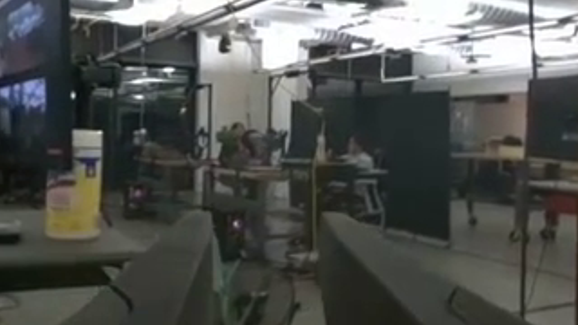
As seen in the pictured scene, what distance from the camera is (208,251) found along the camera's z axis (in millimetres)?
86

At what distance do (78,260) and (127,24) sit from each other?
447.5 centimetres

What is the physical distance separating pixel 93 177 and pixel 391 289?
3.715 ft

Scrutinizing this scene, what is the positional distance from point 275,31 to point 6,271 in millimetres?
4587

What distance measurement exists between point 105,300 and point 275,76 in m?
5.295

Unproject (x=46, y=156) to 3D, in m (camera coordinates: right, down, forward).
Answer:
(-0.439, -0.011, 1.013)

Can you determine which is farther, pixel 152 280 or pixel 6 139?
pixel 6 139

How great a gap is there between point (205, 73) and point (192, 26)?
0.439 meters

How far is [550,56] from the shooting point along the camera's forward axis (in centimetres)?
551.5

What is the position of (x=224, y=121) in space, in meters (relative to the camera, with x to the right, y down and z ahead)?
(-0.583, -0.363, 5.192)

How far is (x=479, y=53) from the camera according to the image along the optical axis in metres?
5.449

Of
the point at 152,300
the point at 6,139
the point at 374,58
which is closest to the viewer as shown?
the point at 152,300

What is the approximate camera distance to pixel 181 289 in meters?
0.072

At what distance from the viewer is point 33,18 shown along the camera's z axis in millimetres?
1021

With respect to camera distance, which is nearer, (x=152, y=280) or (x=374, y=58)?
(x=152, y=280)

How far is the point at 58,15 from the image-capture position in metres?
0.934

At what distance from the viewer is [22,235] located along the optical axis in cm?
110.9

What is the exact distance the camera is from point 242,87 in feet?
17.251

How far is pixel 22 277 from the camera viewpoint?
0.959 m

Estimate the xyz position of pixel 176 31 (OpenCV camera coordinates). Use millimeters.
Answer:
(-1030, -1188, 5193)

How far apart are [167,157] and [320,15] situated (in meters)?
1.898

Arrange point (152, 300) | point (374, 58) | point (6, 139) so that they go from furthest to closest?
point (374, 58) > point (6, 139) > point (152, 300)
